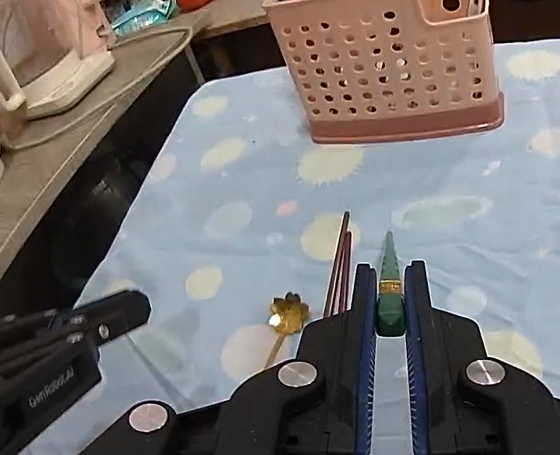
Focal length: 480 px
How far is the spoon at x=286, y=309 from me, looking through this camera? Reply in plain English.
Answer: I'd estimate 0.327 metres.
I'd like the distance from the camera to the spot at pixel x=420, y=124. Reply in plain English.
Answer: Looks like 0.408 metres.
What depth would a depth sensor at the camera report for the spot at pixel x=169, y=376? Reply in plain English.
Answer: 0.330 metres.
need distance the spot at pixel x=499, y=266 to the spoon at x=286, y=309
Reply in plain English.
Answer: Close to 0.144 metres.
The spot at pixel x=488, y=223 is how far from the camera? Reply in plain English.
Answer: Depth: 0.316 metres.
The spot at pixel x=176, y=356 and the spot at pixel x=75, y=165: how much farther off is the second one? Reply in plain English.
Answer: It's 0.187 metres farther away.
